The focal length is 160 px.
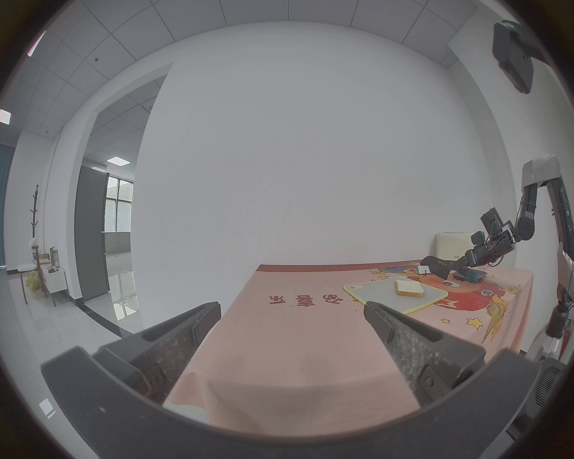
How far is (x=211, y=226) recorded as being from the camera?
0.694 m

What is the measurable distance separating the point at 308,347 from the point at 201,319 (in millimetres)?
187

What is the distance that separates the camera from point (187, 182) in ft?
2.241

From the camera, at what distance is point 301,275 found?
0.554 m

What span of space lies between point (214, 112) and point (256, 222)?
646mm

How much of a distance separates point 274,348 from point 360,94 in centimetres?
119.7

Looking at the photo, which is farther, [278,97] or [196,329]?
[278,97]

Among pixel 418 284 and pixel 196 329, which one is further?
pixel 418 284

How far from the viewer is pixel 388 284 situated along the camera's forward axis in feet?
1.369

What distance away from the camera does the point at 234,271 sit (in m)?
0.697

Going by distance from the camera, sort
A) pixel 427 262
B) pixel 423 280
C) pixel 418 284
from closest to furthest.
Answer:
pixel 418 284, pixel 423 280, pixel 427 262

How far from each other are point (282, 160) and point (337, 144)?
290 mm

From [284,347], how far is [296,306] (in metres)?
0.133

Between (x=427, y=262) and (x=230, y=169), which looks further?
(x=230, y=169)

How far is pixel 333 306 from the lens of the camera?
318 millimetres

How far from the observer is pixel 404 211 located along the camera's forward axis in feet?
2.353

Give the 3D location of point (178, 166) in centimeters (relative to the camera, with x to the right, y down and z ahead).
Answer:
(-56.4, -32.3, 67.8)

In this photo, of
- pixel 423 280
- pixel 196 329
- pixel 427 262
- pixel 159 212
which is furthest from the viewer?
pixel 159 212

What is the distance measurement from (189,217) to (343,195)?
754mm

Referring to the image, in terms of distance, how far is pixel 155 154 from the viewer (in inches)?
26.59

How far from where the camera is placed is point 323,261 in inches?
27.90

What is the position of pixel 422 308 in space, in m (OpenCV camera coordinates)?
(0.294, 0.175, 0.250)

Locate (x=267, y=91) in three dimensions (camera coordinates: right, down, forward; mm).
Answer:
(-110, -752, 679)
